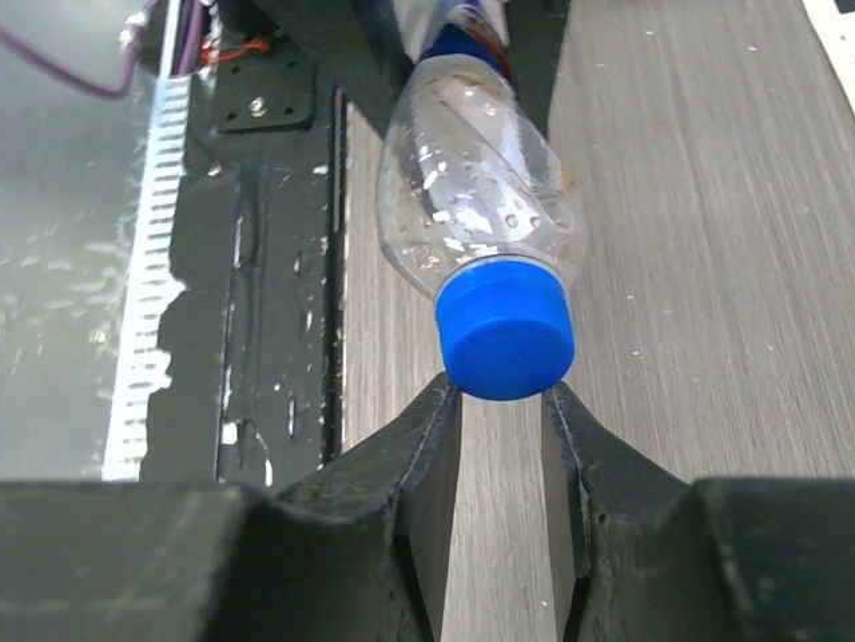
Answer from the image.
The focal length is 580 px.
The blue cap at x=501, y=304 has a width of 0.028 m.
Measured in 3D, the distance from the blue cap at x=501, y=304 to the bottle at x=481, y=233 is 0.022 m.
